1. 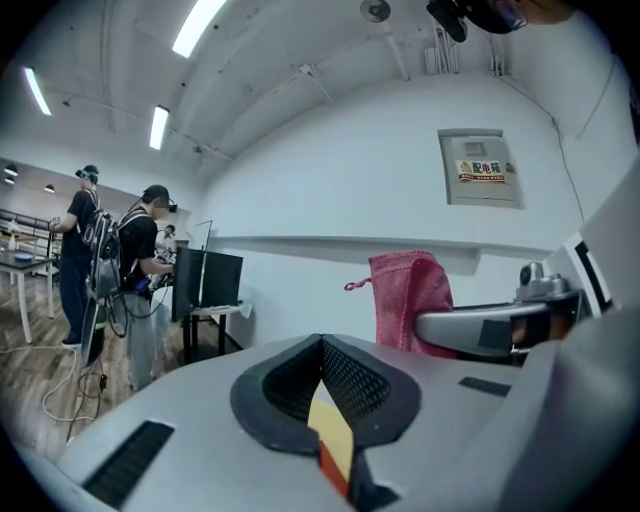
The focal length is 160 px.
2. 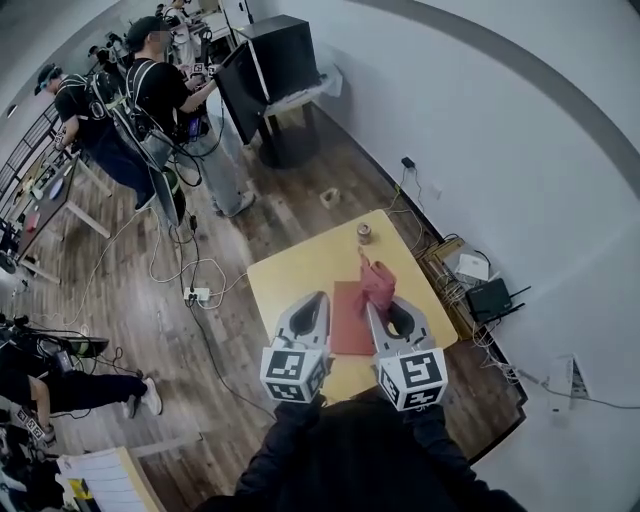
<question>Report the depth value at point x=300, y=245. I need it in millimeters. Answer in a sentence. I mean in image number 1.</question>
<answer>I'd say 1464 mm.</answer>
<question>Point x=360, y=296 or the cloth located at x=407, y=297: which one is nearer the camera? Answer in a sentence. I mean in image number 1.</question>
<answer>The cloth located at x=407, y=297 is in front.</answer>
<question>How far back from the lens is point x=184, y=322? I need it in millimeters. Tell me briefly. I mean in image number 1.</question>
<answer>1156 mm or so.</answer>
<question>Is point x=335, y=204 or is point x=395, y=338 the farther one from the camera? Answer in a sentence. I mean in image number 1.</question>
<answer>My answer is point x=335, y=204.</answer>
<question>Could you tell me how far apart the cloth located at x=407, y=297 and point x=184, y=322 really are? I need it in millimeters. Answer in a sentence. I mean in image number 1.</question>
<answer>It comes to 1812 mm.</answer>
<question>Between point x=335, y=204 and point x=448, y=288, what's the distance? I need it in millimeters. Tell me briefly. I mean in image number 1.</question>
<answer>Around 1080 mm.</answer>
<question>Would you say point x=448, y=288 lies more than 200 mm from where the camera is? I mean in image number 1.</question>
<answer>no</answer>
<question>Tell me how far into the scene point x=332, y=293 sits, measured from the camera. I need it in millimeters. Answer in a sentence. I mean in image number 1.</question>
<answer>Its depth is about 1184 mm.</answer>
